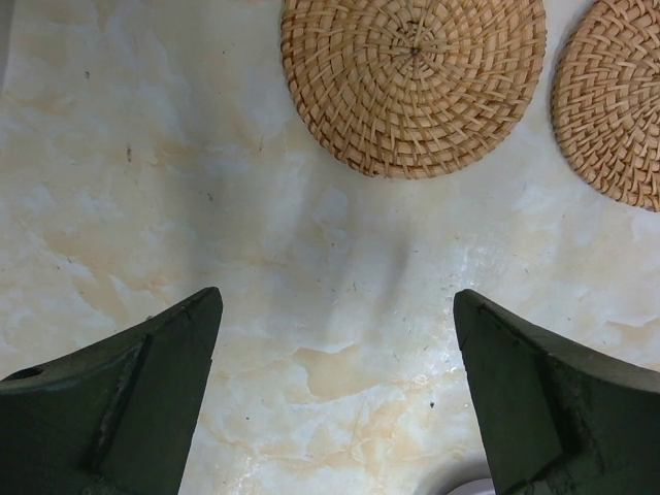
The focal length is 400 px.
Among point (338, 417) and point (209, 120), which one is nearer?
point (209, 120)

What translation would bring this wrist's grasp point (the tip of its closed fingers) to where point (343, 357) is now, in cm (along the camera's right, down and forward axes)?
(0.3, 3.3, 4.2)

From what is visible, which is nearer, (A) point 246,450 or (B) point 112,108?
(B) point 112,108

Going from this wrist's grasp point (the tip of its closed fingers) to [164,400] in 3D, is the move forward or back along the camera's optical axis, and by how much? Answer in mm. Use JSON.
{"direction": "back", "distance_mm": 46}

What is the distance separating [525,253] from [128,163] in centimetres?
18.0

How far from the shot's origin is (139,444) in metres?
0.091

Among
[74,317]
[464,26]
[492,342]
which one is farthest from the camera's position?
[74,317]

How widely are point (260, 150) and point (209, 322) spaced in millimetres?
75

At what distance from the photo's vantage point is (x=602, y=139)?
171mm

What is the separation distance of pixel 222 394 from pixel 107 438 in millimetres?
120

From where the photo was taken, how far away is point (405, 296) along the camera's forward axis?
7.34 inches

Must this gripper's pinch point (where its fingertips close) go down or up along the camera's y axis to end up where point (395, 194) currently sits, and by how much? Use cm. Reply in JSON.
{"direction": "up", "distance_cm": 4.3}

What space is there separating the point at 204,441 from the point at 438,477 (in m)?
0.121

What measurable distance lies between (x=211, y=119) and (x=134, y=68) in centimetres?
3.6

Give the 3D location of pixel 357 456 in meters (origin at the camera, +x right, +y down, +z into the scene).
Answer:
(0.011, 0.105, 0.203)

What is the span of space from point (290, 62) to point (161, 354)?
12.0cm

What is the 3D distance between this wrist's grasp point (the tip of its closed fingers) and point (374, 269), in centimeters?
3.9

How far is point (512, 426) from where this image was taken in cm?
10.0

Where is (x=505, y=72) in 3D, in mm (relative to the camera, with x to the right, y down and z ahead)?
(70, -72, 164)

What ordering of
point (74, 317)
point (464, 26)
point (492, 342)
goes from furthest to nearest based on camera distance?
point (74, 317) → point (464, 26) → point (492, 342)

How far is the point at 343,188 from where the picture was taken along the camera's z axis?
0.575 feet

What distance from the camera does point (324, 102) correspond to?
0.163 metres

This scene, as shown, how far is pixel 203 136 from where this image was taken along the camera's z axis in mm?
169

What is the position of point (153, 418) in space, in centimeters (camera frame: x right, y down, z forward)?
(-4.4, 4.1, 9.7)

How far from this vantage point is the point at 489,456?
0.380ft

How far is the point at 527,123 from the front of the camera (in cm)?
17.2

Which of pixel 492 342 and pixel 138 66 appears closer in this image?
pixel 492 342
